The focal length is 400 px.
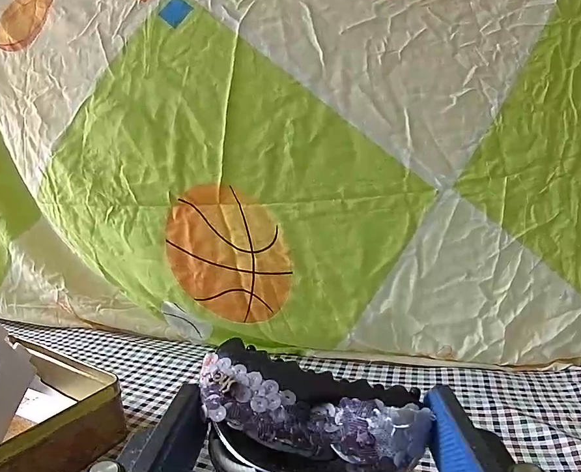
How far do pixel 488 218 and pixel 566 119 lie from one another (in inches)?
6.48

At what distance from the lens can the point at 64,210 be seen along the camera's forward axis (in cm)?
49.5

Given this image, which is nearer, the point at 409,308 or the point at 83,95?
the point at 409,308

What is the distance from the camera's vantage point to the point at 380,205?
16.61 inches

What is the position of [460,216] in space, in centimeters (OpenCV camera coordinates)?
(18.4, -2.5, 40.8)

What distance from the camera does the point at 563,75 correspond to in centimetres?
37.3

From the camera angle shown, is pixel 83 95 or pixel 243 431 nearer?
pixel 243 431

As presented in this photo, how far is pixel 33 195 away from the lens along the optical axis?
0.51 metres

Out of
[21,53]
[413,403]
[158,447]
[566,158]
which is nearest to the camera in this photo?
[158,447]

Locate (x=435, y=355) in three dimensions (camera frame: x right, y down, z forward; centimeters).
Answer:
(16.8, 13.6, 42.9)

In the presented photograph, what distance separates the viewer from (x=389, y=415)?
95 millimetres

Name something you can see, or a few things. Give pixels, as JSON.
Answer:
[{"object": "black band", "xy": [309, 427]}]

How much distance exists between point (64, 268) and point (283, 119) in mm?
374

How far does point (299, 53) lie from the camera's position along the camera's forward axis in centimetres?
42.5

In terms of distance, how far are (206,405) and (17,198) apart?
59.5cm

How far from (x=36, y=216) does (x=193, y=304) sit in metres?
0.30

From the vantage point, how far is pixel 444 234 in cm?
41.2

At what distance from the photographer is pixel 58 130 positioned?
479 millimetres
